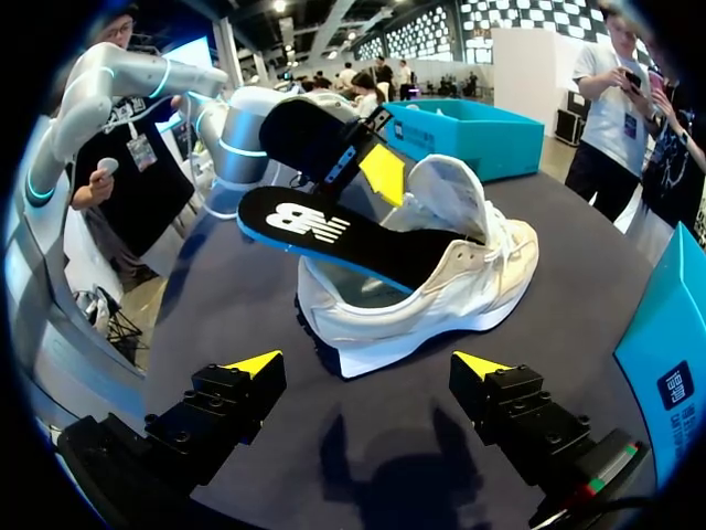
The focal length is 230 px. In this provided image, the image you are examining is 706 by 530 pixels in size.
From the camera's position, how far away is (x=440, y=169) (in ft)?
0.514

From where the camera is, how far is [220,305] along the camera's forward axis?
0.299 metres

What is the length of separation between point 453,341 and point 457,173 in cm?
16.2

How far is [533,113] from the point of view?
9.808 feet

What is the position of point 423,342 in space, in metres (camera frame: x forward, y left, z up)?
(0.226, -0.056, -0.073)

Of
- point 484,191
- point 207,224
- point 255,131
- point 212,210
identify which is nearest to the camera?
point 255,131

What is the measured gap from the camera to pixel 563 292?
229 millimetres

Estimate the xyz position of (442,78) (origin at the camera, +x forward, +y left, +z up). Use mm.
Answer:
(4354, -1983, 5118)

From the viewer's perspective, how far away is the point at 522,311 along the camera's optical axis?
0.226 metres

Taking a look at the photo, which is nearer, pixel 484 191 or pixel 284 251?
pixel 284 251

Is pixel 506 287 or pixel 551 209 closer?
pixel 506 287

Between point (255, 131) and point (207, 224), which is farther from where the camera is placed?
point (207, 224)

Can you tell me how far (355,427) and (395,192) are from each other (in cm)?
19.8

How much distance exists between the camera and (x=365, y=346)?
19.0cm

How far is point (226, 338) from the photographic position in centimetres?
25.8

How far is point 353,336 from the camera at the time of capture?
172mm

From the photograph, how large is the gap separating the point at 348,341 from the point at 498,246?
0.486ft

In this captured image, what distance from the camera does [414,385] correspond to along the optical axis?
0.197 m

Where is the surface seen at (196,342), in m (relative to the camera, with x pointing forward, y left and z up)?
(0.256, 0.247, -0.103)

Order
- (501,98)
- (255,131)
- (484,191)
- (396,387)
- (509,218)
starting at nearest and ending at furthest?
(396,387), (255,131), (509,218), (484,191), (501,98)

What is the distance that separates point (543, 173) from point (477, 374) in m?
0.642

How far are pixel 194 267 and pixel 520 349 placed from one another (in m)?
0.553

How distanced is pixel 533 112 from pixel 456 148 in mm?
5122
